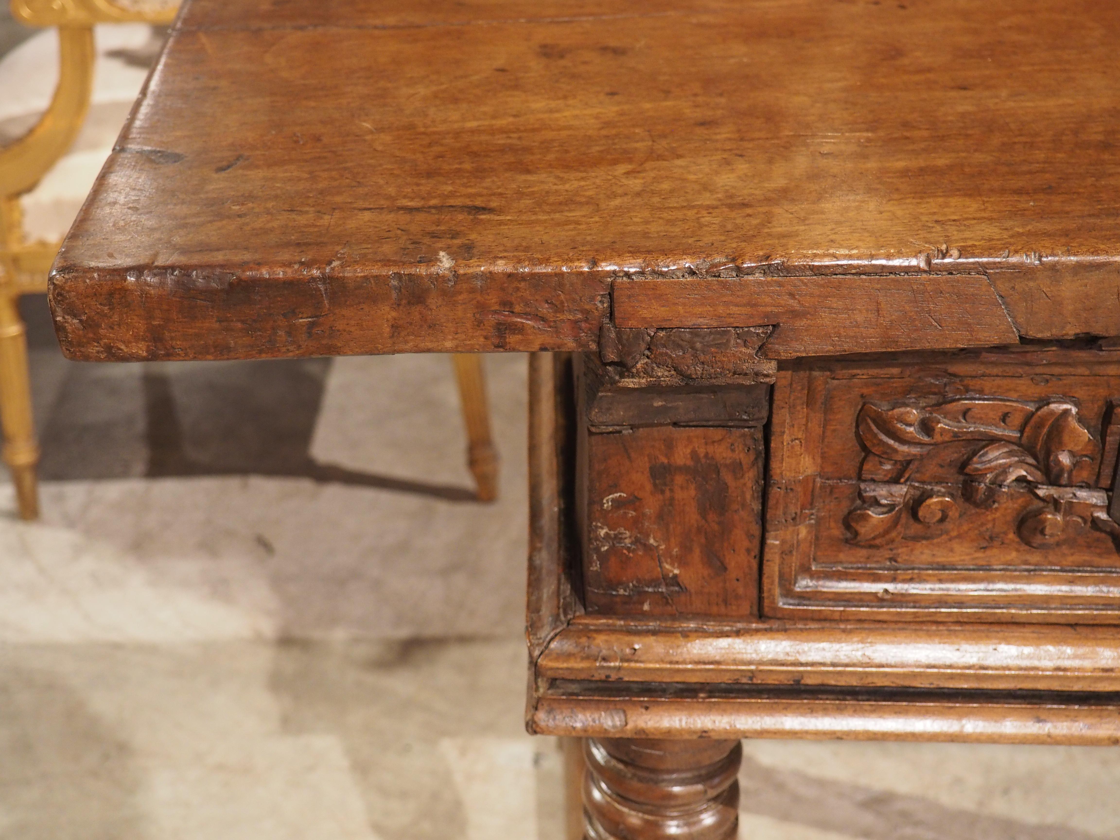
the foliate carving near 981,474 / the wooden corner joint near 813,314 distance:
18.1 centimeters
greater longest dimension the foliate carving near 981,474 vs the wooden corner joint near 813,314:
the wooden corner joint
